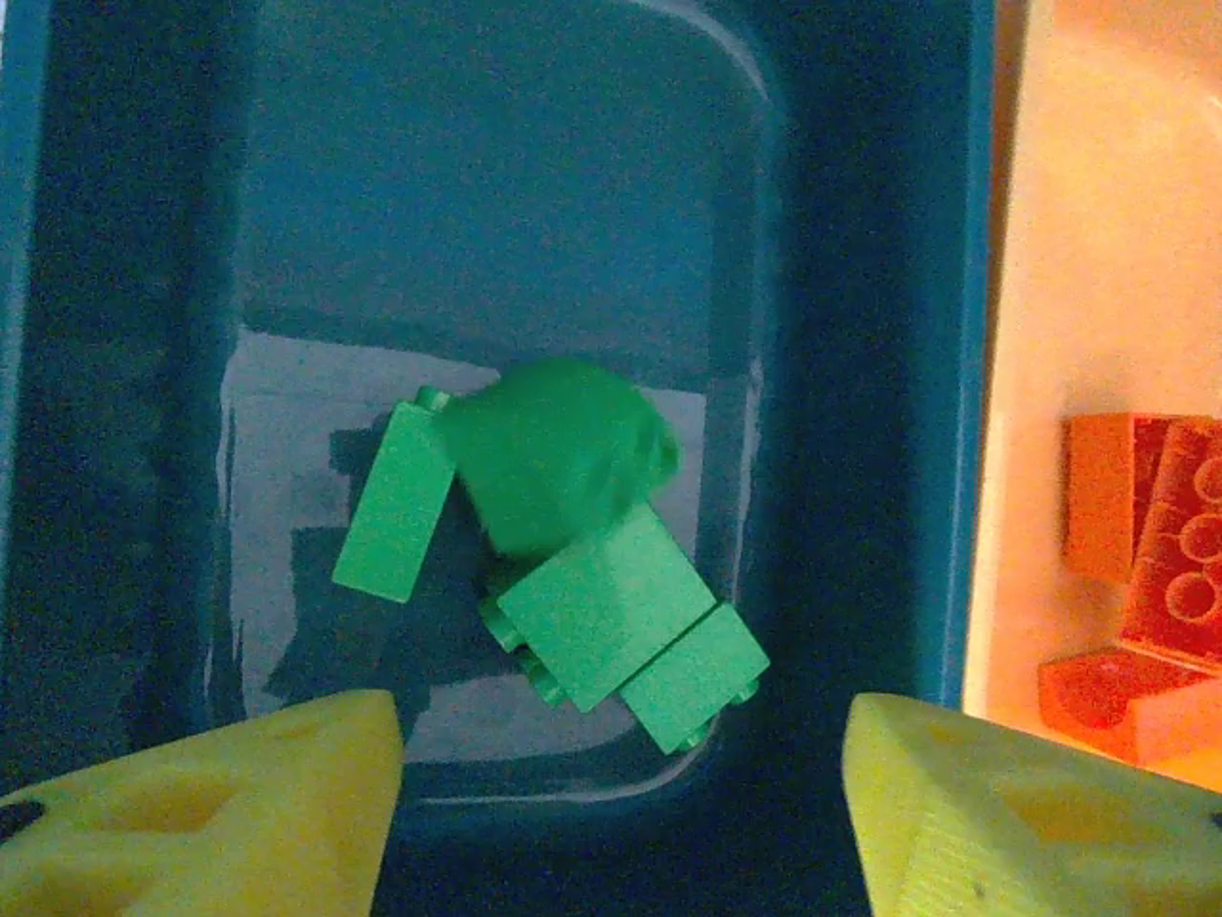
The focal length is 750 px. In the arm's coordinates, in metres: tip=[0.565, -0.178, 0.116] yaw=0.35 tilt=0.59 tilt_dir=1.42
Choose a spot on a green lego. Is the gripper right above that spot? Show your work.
Green lego: pixel (711, 667)
Spot straight below the gripper: (529, 633)
Offset right in the image ≈ 0.040 m
Offset up in the image ≈ -0.009 m
Image right, in the arm's axes = (cos(yaw), sin(yaw)) = (cos(0.35), sin(0.35)) = (0.939, 0.343)
Image up, in the arm's axes = (-sin(yaw), cos(yaw)) = (-0.343, 0.939)
Move = offset right × image right + offset up × image up = 0.040 × (0.939, 0.343) + (-0.009) × (-0.343, 0.939) = (0.041, 0.005) m
New position = tip + move = (0.565, -0.178) + (0.041, 0.005) = (0.606, -0.173) m
Distance to move = √(0.041² + 0.005²) = 0.041 m
Lined up (within 0.02 m)? 0.041 ≥ 0.02, so no
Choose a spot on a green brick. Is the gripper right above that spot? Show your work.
Green brick: pixel (600, 606)
Spot straight below the gripper: (529, 633)
Offset right in the image ≈ 0.015 m
Offset up in the image ≈ 0.005 m
Image right, in the arm's axes = (cos(yaw), sin(yaw)) = (cos(0.35), sin(0.35)) = (0.939, 0.343)
Image up, in the arm's axes = (-sin(yaw), cos(yaw)) = (-0.343, 0.939)
Move = offset right × image right + offset up × image up = 0.015 × (0.939, 0.343) + 0.005 × (-0.343, 0.939) = (0.012, 0.010) m
New position = tip + move = (0.565, -0.178) + (0.012, 0.010) = (0.577, -0.168) m
Distance to move = √(0.012² + 0.010²) = 0.016 m
Lined up (within 0.02 m)? 0.016 < 0.02, so yes
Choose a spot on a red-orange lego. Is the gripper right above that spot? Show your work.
Red-orange lego: pixel (1131, 705)
Spot straight below the gripper: (529, 633)
Offset right in the image ≈ 0.165 m
Offset up in the image ≈ -0.028 m
Image right, in the arm's axes = (cos(yaw), sin(yaw)) = (cos(0.35), sin(0.35)) = (0.939, 0.343)
Image up, in the arm's axes = (-sin(yaw), cos(yaw)) = (-0.343, 0.939)
Move = offset right × image right + offset up × image up = 0.165 × (0.939, 0.343) + (-0.028) × (-0.343, 0.939) = (0.165, 0.030) m
New position = tip + move = (0.565, -0.178) + (0.165, 0.030) = (0.730, -0.148) m
Distance to move = √(0.165² + 0.030²) = 0.168 m
Lined up (within 0.02 m)? 0.168 ≥ 0.02, so no
